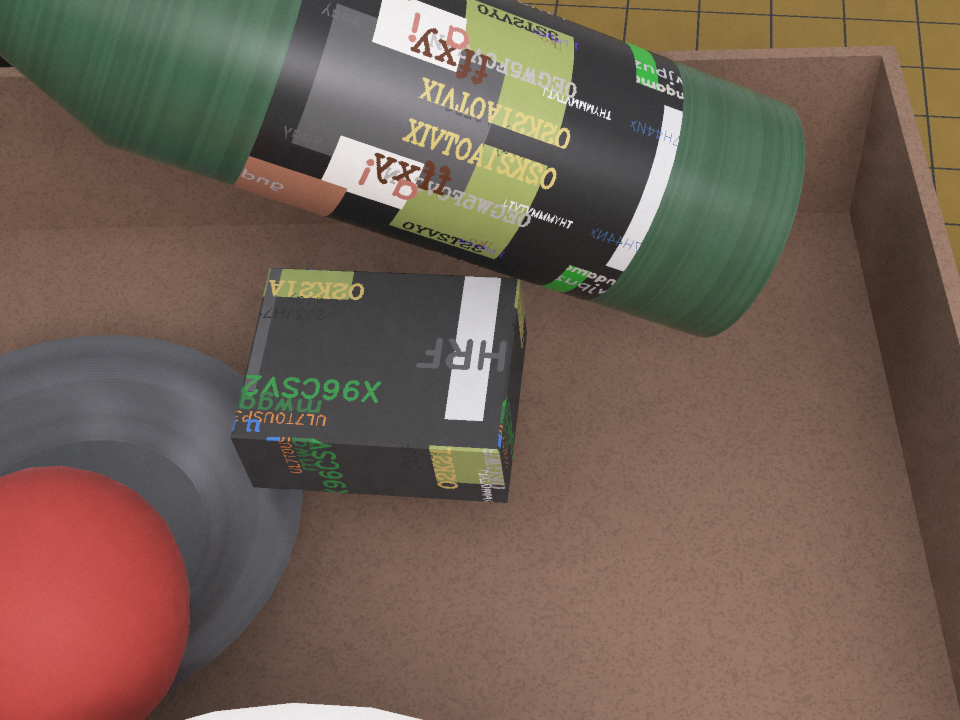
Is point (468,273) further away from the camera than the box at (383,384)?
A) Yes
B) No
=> A
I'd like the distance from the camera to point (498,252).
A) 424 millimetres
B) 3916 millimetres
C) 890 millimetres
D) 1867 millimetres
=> A
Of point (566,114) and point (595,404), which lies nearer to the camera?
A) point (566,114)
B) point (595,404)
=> A
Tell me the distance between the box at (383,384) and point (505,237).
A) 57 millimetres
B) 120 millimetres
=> A
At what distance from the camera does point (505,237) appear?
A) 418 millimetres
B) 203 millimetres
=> A
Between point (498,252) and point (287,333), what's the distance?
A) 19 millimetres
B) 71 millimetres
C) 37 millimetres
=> B
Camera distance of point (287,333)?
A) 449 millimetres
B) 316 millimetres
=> A
